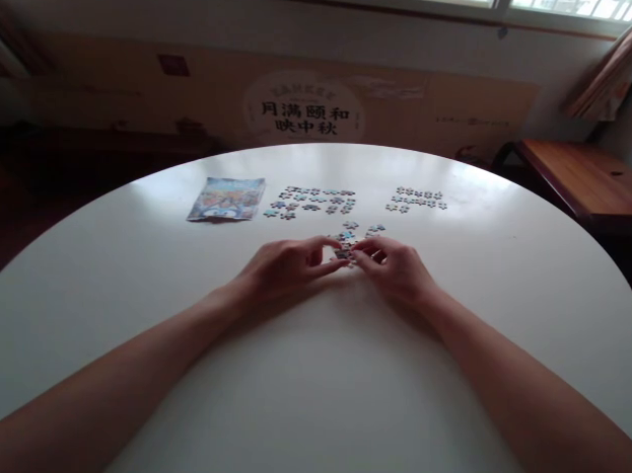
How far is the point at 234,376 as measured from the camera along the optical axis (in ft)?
1.10

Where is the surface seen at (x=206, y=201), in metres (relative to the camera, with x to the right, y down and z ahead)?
(-0.162, -0.075, 0.560)

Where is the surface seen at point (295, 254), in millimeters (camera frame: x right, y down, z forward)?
(-19, 26, 376)

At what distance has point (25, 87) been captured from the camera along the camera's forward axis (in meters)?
1.53

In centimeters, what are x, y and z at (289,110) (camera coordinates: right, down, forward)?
(-11.0, -76.2, 149.0)

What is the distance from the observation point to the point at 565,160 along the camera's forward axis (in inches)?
43.49

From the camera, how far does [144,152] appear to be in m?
1.80

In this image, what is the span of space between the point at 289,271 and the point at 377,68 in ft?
4.50

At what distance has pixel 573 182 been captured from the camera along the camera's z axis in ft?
3.21

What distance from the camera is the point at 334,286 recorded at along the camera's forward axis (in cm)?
41.1

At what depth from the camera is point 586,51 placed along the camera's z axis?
106.3cm

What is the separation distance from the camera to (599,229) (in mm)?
898

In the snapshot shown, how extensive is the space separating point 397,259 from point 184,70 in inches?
60.75

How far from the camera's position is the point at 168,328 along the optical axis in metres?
0.33
